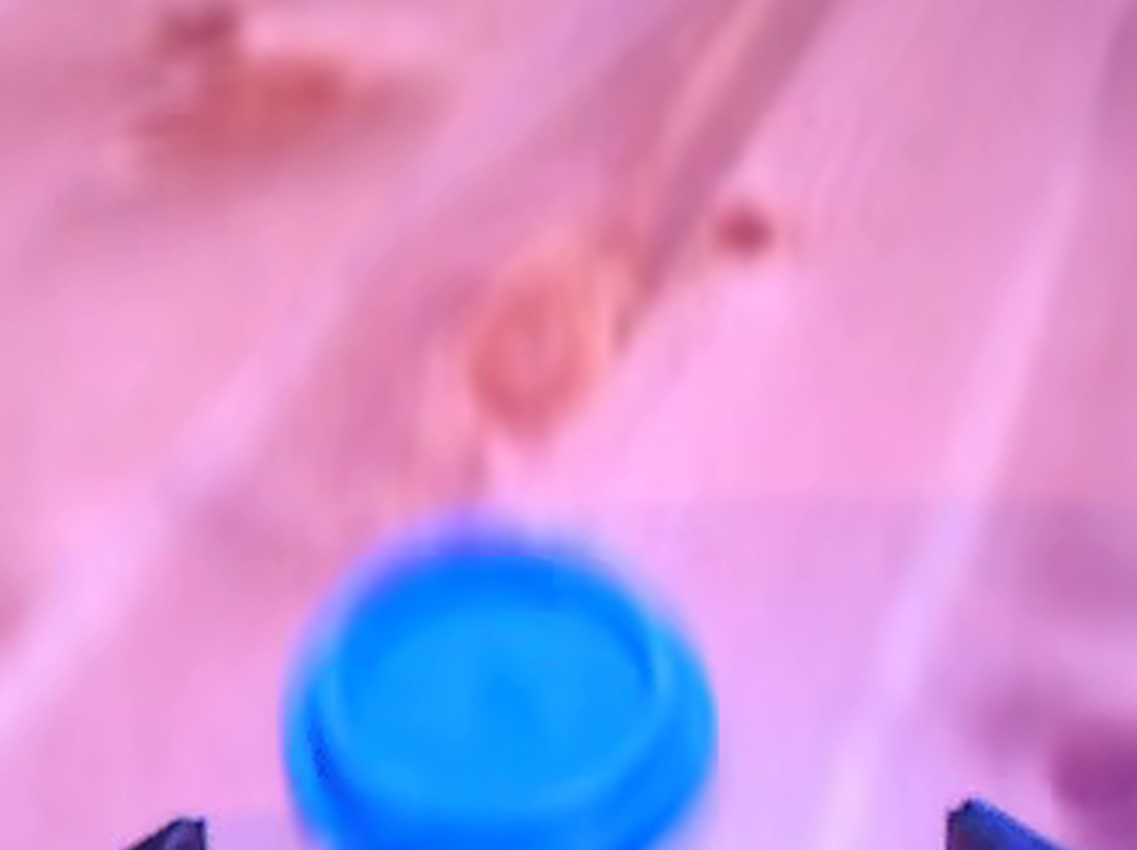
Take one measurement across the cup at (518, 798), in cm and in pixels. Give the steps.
Physical span ≈ 3.3 cm
Edges: (288, 722), (658, 845)
Span in pixels = √((658 − 288)² + (845 − 722)²) = 390 px
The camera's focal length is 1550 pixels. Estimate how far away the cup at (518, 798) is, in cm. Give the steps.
Depth = focal length × physical span / span in pixels = 1550 × 3.3 / 390 = 13.1 cm
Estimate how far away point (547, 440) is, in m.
0.207
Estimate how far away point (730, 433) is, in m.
0.208
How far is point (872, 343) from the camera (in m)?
0.220
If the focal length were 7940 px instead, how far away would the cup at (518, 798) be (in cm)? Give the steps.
Depth = focal length × physical span / span in pixels = 7940 × 3.3 / 390 = 67.2 cm
